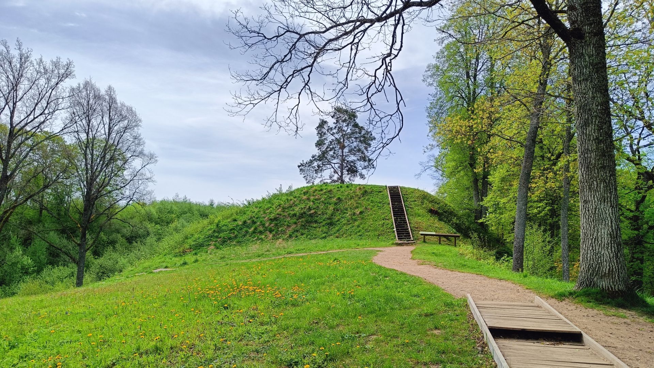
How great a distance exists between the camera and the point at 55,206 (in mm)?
26734

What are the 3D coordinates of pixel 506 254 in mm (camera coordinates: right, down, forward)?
(12116, 4720, 21938)

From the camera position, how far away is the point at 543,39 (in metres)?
11.2

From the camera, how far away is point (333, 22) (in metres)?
6.02

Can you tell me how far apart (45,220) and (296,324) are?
99.1ft

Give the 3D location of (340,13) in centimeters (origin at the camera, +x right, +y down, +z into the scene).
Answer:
(26, -316, 602)

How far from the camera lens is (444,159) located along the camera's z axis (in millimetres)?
27906

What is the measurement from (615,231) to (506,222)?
51.2ft

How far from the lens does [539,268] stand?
15.7 meters

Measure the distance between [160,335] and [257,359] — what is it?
82.9 inches

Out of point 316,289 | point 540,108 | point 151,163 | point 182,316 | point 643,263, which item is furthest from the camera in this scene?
point 151,163

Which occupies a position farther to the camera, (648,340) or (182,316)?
(182,316)

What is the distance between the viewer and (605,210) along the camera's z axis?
6.59 metres

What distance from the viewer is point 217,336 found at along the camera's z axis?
5375 millimetres

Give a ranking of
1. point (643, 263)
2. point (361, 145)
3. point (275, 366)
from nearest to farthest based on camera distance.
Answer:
point (275, 366) → point (643, 263) → point (361, 145)

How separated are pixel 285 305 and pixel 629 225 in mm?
18084

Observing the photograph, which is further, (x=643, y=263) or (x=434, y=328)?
(x=643, y=263)

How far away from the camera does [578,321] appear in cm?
566

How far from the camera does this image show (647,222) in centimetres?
1562

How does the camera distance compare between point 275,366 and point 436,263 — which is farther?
point 436,263

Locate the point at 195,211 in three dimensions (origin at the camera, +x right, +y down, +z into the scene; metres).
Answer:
(-15.42, 3.16, 38.00)

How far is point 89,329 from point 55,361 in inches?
55.3

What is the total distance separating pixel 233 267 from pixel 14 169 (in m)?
10.3
